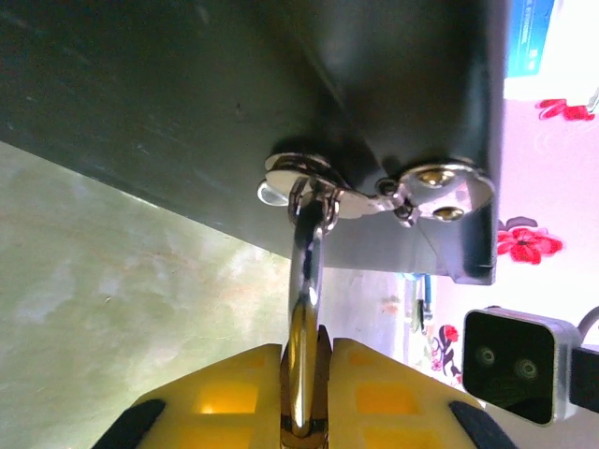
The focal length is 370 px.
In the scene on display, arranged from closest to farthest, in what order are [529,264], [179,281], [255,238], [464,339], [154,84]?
[154,84] < [179,281] < [255,238] < [464,339] < [529,264]

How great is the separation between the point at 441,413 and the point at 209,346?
8.6 centimetres

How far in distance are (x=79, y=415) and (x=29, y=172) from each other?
0.057 metres

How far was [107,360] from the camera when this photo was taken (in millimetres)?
91

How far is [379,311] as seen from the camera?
31.4cm

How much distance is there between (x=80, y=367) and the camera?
0.086m

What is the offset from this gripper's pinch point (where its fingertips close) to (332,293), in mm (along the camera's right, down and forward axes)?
(19, 12, 125)

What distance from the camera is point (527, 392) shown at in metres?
0.157

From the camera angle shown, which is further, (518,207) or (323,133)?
(518,207)

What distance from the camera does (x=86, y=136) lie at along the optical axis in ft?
0.209

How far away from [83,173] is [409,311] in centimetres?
40.4

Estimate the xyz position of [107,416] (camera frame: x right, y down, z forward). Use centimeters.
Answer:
(-4.8, 4.8, 9.2)

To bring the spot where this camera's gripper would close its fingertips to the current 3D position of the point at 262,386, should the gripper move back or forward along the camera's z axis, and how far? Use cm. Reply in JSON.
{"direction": "back", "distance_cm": 2.7}

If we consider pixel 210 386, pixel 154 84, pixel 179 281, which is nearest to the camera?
pixel 154 84

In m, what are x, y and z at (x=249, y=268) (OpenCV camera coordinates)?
(-0.020, 0.018, 0.145)

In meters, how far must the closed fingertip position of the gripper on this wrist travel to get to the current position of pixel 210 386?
0.031

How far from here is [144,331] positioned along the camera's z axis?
10.1 centimetres

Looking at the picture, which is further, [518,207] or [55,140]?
[518,207]

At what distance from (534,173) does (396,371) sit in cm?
73.1

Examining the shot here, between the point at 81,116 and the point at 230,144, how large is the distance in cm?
2.3

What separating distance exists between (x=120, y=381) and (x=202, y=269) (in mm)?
40

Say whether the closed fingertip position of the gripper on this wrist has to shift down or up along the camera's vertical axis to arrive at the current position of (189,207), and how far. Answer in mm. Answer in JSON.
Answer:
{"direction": "up", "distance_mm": 34}

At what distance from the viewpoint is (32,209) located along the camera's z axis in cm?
7.6

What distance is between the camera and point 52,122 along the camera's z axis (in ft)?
0.197

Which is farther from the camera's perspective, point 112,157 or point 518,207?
point 518,207

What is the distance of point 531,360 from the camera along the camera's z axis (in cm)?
15.6

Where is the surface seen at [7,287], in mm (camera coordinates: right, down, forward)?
(-58, 13, 72)
